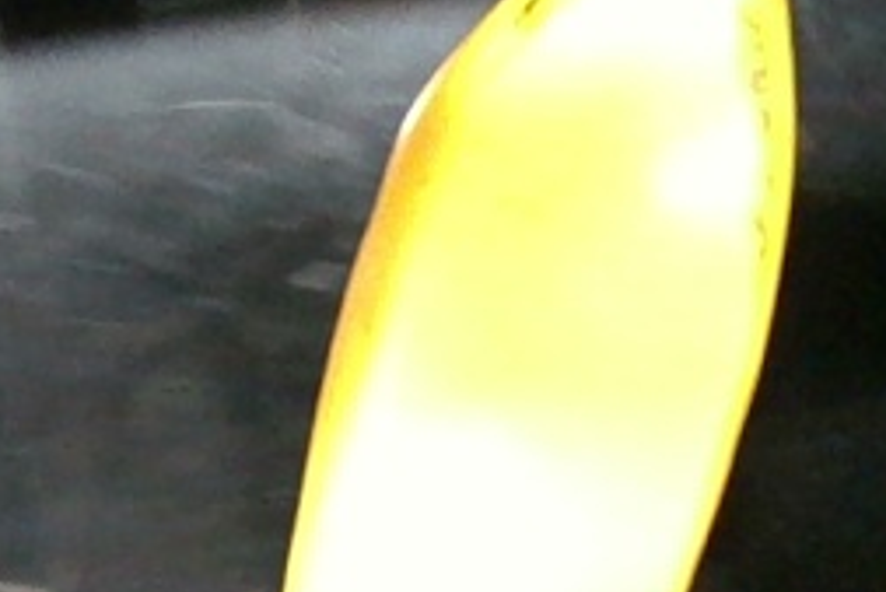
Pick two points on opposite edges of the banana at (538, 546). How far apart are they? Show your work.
Actual span: about 3.2 cm
Endpoints: (303, 489), (688, 583)
Span in pixels = sqrt((688 - 303)^2 + (583 - 489)^2) = 396 px
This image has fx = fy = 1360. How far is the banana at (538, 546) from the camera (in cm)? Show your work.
Distance = focal length * actual span / span in pixels = 1360 * 3.2 / 396 = 11.0 cm
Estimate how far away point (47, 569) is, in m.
0.183
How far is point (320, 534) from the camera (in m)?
0.108
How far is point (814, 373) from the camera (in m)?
0.173
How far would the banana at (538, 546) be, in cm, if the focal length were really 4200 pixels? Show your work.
Distance = focal length * actual span / span in pixels = 4200 * 3.2 / 396 = 33.9 cm
